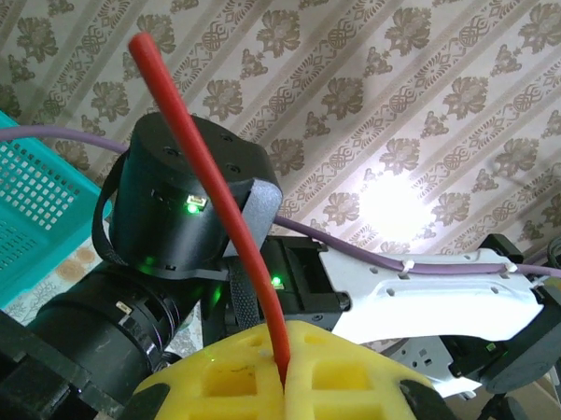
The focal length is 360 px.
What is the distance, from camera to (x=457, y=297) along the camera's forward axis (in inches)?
10.06

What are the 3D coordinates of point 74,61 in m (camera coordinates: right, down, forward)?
(-0.337, -0.243, 0.583)

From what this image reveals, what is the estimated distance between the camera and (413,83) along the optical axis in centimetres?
57.0

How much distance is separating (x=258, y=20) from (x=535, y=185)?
54.2 centimetres

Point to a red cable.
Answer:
[214, 179]

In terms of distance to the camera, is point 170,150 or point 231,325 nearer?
point 170,150

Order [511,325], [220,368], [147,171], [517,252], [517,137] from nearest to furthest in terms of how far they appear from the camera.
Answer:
[220,368]
[147,171]
[511,325]
[517,252]
[517,137]

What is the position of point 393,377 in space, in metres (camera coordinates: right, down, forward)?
(0.020, 0.030, 0.064)

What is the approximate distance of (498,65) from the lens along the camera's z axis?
1.820 feet

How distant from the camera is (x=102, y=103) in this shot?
2.000 ft

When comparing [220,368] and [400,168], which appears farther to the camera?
[400,168]

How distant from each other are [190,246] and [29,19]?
2.056 ft

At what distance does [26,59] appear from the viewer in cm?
58.7

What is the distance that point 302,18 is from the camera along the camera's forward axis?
1.772 feet

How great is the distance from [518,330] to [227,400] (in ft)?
1.011

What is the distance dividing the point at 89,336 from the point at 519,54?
661 mm

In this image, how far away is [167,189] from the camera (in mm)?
136

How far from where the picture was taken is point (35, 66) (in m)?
0.591
